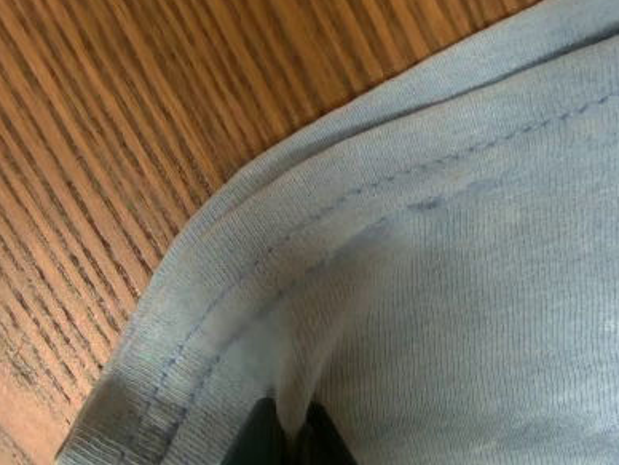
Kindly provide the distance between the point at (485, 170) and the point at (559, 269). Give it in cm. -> 2.2
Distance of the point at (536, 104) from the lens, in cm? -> 8.5
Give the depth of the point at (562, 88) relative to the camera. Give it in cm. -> 8.4
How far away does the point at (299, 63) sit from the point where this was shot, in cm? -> 8.4
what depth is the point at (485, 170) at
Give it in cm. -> 8.7
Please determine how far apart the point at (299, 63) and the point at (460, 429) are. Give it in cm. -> 7.0
